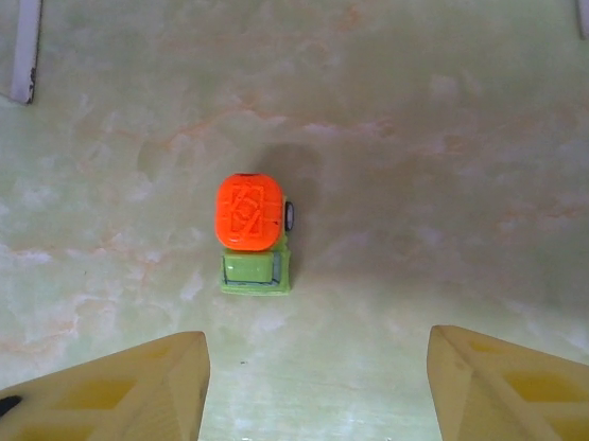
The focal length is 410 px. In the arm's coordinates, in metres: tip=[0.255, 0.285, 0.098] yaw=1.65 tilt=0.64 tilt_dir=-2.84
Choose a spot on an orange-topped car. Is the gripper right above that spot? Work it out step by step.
Orange-topped car: at (254, 234)
Spot straight below the gripper: (351, 309)
Gap right in the picture ≈ -0.032 m
Gap up in the picture ≈ 0.031 m
Picture right, in the arm's axes = (cos(yaw), sin(yaw)) = (cos(1.65), sin(1.65)) = (-0.079, 0.997)
Picture up, in the arm's axes = (-sin(yaw), cos(yaw)) = (-0.997, -0.079)
Move = gap right × picture right + gap up × picture up = -0.032 × (-0.079, 0.997) + 0.031 × (-0.997, -0.079) = (-0.028, -0.034) m
New position = tip + move = (0.255, 0.285) + (-0.028, -0.034) = (0.227, 0.251) m
Length of the move = √((-0.028)² + (-0.034)²) = 0.044 m
Lined up (within 0.02 m)? 0.044 ≥ 0.02, so no
